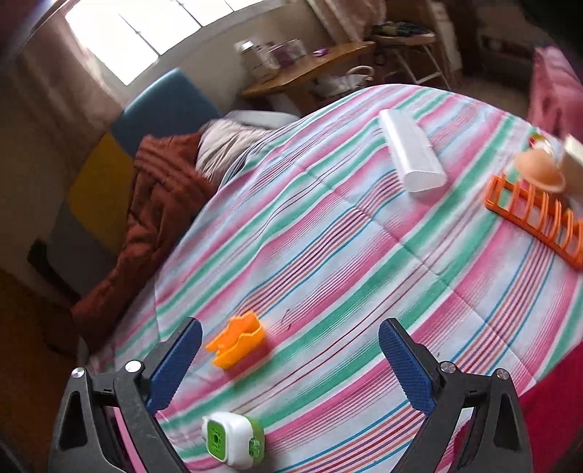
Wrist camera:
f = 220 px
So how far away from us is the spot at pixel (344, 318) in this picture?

about 17.9 centimetres

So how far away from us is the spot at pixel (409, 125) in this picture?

about 22.0 centimetres

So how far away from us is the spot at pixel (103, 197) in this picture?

about 63.6 centimetres

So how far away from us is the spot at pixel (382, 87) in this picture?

about 34.4 centimetres

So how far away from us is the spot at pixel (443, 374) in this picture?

about 5.9 centimetres

